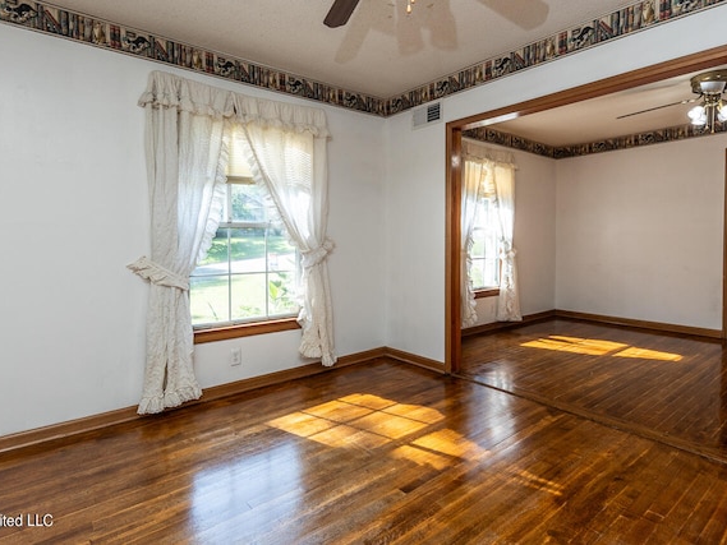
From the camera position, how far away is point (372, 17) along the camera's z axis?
2819 mm

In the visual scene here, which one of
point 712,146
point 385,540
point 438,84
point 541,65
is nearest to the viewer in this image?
point 385,540

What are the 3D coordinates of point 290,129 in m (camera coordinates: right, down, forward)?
(-0.65, -1.28, 3.75)

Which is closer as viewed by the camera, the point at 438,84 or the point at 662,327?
the point at 438,84

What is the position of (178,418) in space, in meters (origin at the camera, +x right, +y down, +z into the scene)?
(-1.36, 1.07, 3.07)

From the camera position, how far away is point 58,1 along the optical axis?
2.61m

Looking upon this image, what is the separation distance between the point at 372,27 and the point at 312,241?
1.83m

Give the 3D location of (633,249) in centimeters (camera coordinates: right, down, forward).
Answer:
(394, -34, 631)

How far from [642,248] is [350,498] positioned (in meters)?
5.97

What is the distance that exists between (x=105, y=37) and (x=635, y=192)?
21.8ft

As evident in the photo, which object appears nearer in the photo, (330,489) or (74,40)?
(330,489)

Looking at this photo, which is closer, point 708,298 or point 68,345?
point 68,345

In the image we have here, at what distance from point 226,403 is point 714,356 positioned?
5049mm

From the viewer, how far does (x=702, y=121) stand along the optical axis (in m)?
3.92

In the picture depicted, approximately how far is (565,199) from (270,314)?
213 inches

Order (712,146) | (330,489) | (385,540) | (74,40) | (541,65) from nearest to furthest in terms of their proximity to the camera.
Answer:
(385,540), (330,489), (74,40), (541,65), (712,146)

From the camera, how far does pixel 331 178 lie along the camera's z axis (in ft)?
13.8

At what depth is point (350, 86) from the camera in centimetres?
413

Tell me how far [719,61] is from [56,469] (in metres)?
4.50

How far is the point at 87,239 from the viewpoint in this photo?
285 centimetres

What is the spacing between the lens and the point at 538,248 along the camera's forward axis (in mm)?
6760

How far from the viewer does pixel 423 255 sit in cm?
436

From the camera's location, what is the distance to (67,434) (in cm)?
277
